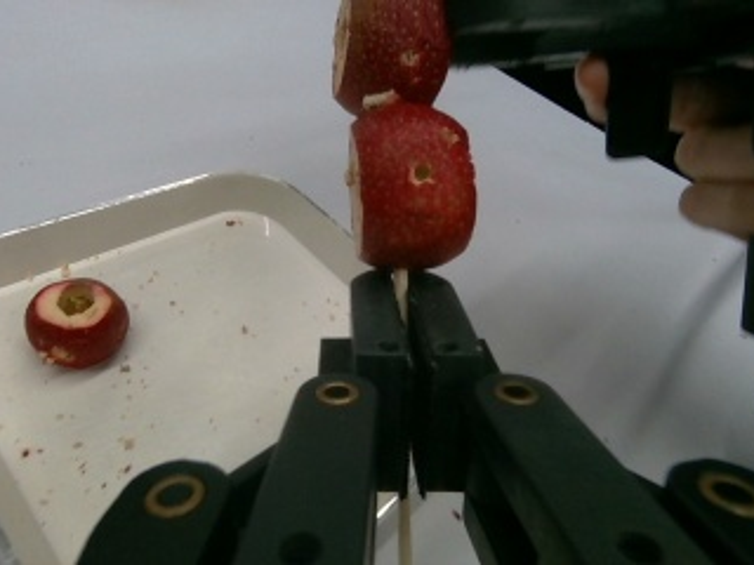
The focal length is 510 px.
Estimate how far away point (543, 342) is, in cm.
23.3
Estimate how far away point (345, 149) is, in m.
0.309
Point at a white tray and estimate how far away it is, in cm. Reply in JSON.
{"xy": [227, 262], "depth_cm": 21.4}
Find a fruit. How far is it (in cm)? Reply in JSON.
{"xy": [78, 311], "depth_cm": 16.0}
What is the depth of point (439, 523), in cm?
16.1
